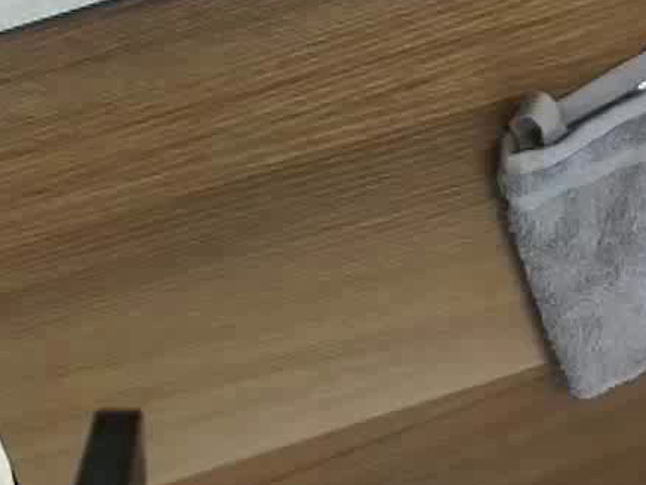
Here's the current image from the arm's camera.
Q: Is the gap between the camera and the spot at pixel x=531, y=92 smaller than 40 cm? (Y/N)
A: N.
